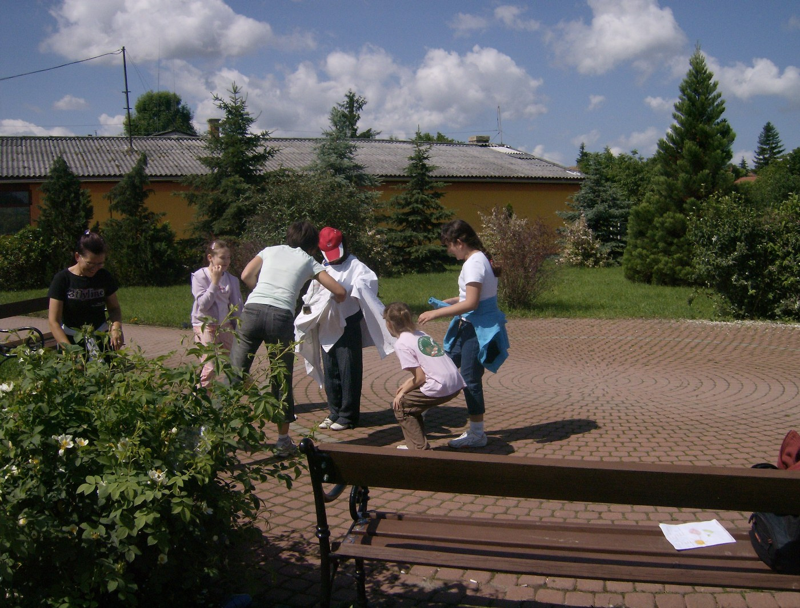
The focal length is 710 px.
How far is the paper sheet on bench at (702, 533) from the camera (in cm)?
316.8
